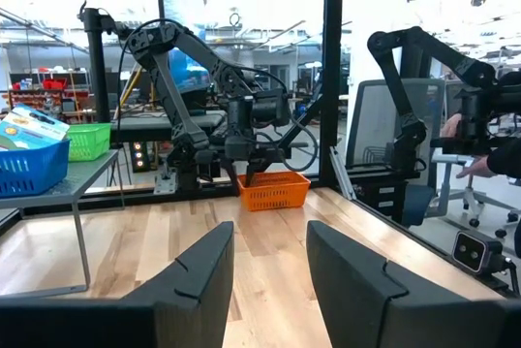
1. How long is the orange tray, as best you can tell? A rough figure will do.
approximately 150 mm
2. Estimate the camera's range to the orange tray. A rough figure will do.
approximately 672 mm
